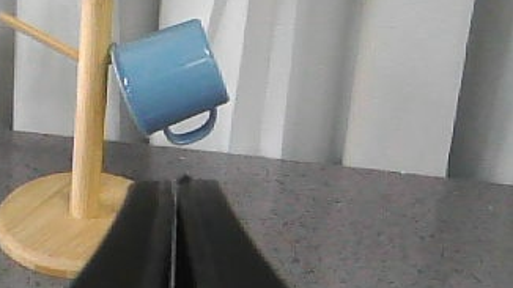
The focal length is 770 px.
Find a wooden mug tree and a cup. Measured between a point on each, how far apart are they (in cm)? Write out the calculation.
Wooden mug tree: pixel (55, 217), depth ≈ 58.5 cm
Cup: pixel (167, 71), depth ≈ 52.9 cm
Difference across the image ≈ 14.0 cm
Depth difference = 58.5 − 52.9 = 5.6 cm
Total distance = √(difference across the image² + depth difference²) = √(14.0² + 5.6²) = 15.1 cm
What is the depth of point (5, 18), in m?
0.54
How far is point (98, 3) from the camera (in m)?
0.53
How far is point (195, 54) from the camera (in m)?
0.53
